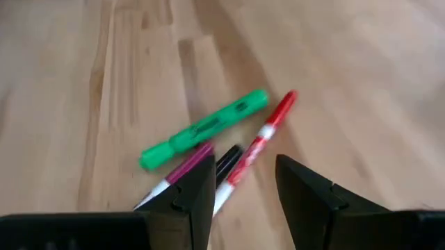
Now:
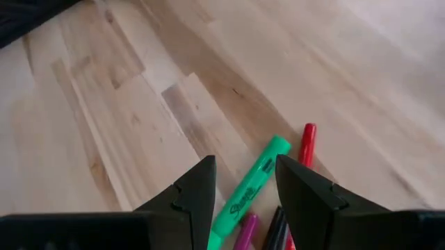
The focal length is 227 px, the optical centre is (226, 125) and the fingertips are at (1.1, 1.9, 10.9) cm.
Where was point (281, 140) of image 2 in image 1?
[261, 94]
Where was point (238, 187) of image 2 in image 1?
[206, 117]
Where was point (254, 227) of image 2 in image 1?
[206, 154]
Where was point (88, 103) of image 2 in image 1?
[115, 31]
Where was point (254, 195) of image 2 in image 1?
[217, 126]
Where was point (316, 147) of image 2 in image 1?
[291, 111]
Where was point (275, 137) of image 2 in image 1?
[256, 89]
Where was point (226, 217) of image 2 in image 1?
[185, 135]
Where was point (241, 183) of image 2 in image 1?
[211, 115]
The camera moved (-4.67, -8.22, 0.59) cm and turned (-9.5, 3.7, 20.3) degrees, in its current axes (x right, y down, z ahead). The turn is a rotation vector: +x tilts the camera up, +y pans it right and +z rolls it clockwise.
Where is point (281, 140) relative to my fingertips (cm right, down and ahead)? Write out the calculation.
Match in image 1: (261, 94)
Lens distortion: small
Without the rotation = (261, 94) rotated by (9.5, -3.7, -20.3) degrees = (227, 47)
Parallax in y = 47 − 140 = -93 px
Pixels from centre = 47 − 125 = -78 px
Depth = (focal length × move down − pixels from centre × move ahead) ÷ parallax = (227 × (-8.22) − (-78) × 0.59) ÷ (-93) = (-1865.94 − (-46.02)) ÷ (-93) = -1819.92 ÷ (-93) = 19.6 cm
Right of the camera = (x − centre x) × depth ÷ focal length = (281 − 226) × 19.6 ÷ 227 = 4.7 cm
Down from the camera = (y − centre y) × depth ÷ focal length = (140 − 125) × 19.6 ÷ 227 = 1.3 cm
Offset = (right, down, depth) − fingertips = (4.7, 1.3, 19.6) − (1.1, 1.9, 10.9) = (3.6, -0.6, 8.7) cm
Between the fingers? no
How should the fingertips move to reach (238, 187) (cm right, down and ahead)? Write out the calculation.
Match in image 1: (206, 117)
Lens distortion: small
Without the rotation = (206, 117) rotated by (9.5, -3.7, -20.3) degrees = (183, 90)
Parallax in y = 90 − 187 = -97 px
Pixels from centre = 90 − 125 = -35 px
Depth = (focal length × move down − pixels from centre × move ahead) ÷ parallax = (227 × (-8.22) − (-35) × 0.59) ÷ (-97) = (-1865.94 − (-20.65)) ÷ (-97) = -1845.29 ÷ (-97) = 19.0 cm
Right of the camera = (x − centre x) × depth ÷ focal length = (238 − 226) × 19.0 ÷ 227 = 1.0 cm
Down from the camera = (y − centre y) × depth ÷ focal length = (187 − 125) × 19.0 ÷ 227 = 5.2 cm
Offset = (right, down, depth) − fingertips = (1.0, 5.2, 19.0) − (1.1, 1.9, 10.9) = (-0.1, 3.3, 8.1) cm
Between the fingers? no
